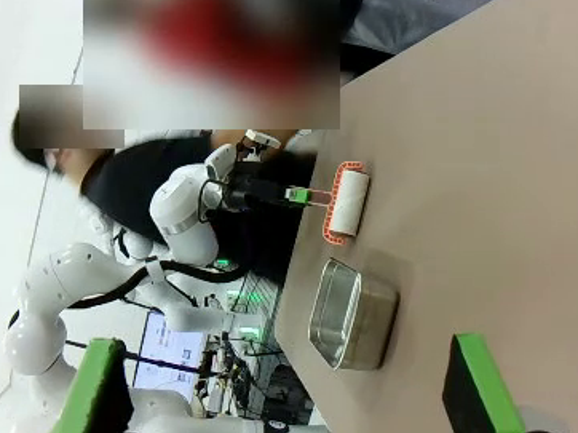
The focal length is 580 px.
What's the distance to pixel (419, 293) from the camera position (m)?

0.652 m

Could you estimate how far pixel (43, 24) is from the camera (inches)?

168.2 in

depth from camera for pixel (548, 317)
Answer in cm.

41.3 cm

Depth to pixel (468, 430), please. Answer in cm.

11.4 cm

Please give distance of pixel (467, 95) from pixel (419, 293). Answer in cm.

23.9 cm

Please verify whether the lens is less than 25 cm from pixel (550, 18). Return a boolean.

false

